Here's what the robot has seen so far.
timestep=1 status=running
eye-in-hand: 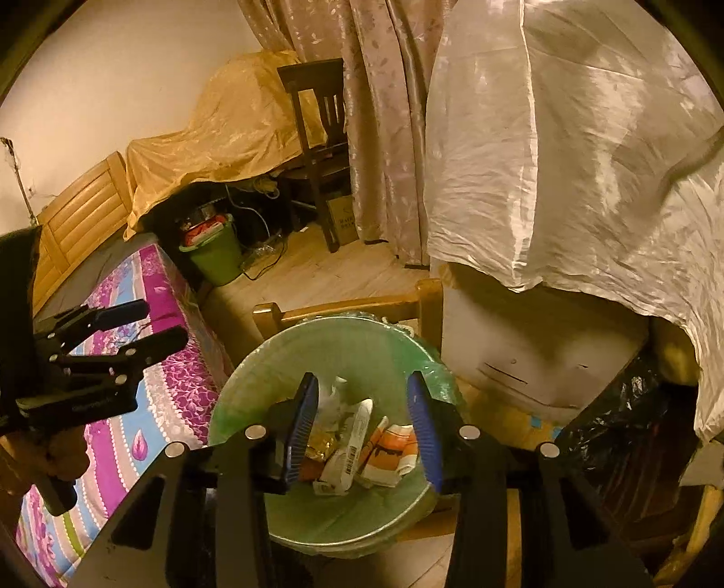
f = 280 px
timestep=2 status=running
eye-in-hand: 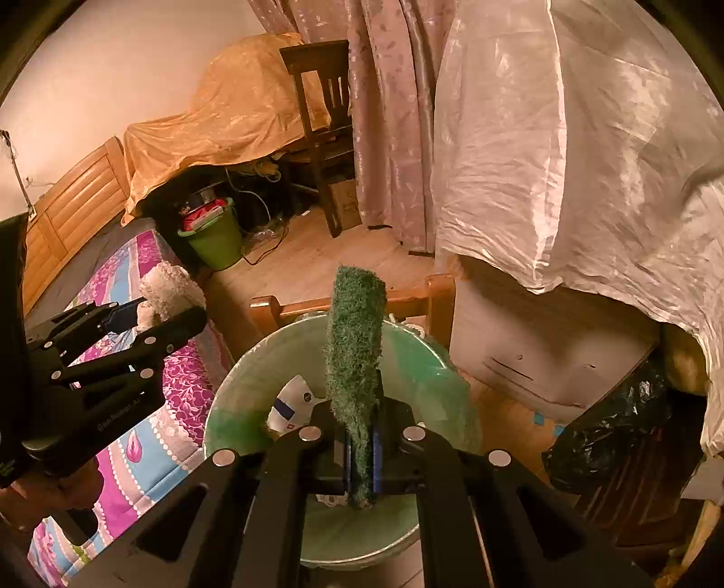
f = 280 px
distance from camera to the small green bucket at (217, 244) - 1267 mm
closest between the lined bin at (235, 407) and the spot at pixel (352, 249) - the lined bin at (235, 407)
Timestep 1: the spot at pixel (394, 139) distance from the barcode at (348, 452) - 1018 mm
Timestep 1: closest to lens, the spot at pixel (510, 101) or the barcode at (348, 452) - the spot at pixel (510, 101)
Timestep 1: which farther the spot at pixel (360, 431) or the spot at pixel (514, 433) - the spot at pixel (514, 433)
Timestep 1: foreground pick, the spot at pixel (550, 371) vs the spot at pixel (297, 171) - the spot at pixel (550, 371)
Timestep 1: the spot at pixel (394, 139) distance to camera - 908 mm
